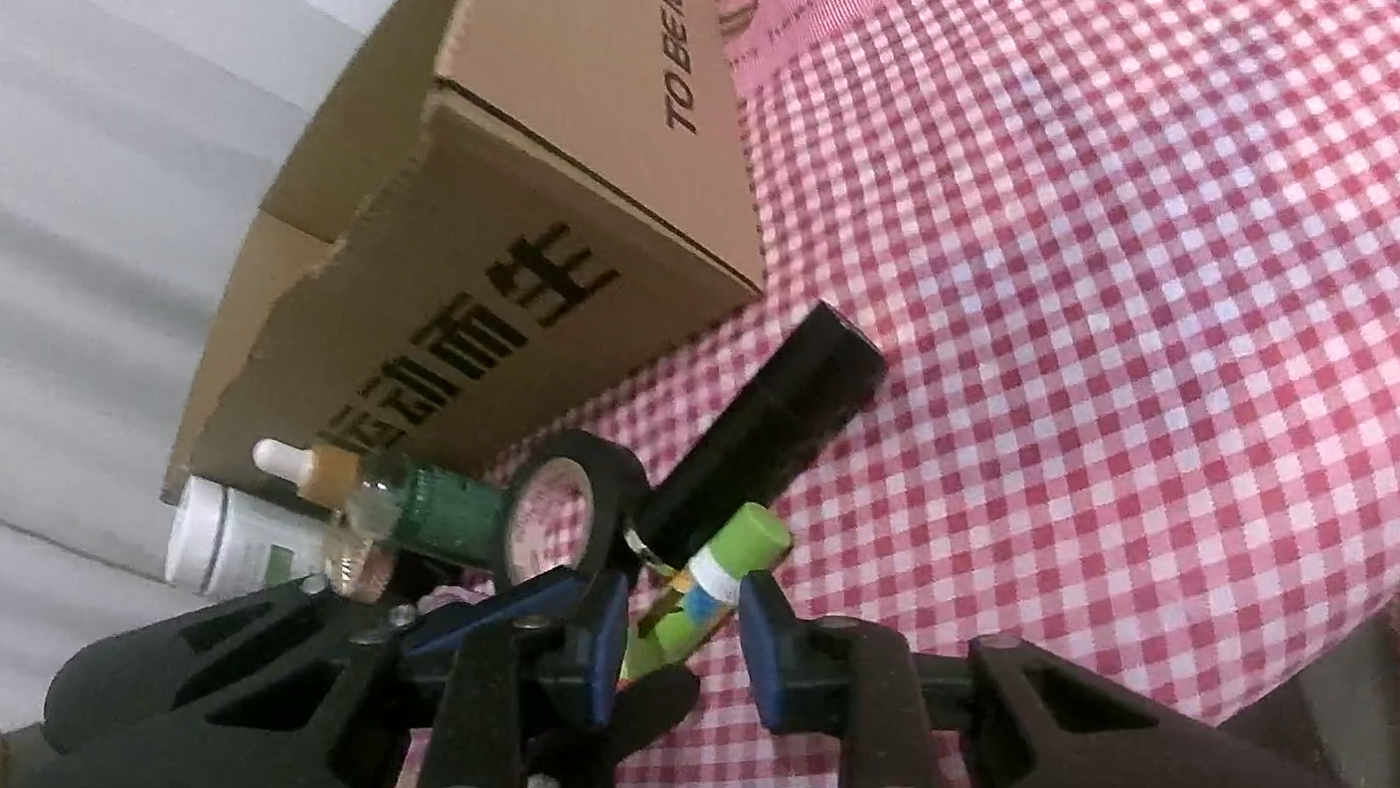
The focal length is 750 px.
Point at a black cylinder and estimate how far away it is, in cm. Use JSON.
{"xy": [815, 383], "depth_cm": 17.0}
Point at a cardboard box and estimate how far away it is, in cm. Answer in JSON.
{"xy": [511, 207], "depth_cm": 17.1}
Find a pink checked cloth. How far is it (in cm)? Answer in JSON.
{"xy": [1130, 185], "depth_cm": 13.8}
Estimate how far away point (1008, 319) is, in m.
0.153
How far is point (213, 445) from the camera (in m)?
0.266
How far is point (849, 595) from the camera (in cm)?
16.0
